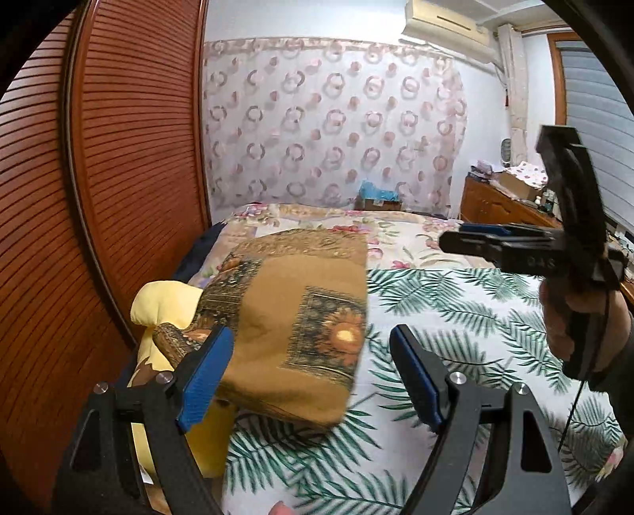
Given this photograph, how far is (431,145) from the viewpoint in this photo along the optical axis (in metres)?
1.682

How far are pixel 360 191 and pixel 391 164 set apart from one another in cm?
34.5

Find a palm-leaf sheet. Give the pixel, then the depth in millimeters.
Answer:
[455,337], 260 millimeters

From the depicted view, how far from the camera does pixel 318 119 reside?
165.1 cm

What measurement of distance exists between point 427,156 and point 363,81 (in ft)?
2.629

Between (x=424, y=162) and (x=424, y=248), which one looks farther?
(x=424, y=162)

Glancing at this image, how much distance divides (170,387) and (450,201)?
2.364 meters

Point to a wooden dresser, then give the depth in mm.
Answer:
[495,206], 1466 mm

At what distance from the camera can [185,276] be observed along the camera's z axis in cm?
72.2

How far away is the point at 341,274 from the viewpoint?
26.8 cm

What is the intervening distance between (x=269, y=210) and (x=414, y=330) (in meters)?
1.113

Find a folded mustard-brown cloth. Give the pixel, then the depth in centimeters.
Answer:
[293,317], 21.5 centimeters

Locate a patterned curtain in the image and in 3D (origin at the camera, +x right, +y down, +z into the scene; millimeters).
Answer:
[337, 118], at (207, -1140, 1641)

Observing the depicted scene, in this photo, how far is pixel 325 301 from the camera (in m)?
0.228

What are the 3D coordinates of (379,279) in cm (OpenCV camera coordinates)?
(10.3, 1.8, 35.8)

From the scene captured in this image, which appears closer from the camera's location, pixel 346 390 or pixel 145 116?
pixel 346 390

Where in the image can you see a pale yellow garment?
(166, 300)

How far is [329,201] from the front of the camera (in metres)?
1.990

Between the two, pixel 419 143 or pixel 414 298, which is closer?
pixel 414 298

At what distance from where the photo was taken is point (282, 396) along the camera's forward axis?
161 mm

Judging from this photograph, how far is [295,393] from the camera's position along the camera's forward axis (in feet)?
0.533

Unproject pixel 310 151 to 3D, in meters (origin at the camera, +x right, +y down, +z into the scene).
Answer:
(0.002, -0.901, 1.785)

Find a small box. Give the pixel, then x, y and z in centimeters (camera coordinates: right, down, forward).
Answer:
(377, 197), at (52.2, -54.2, 183.6)
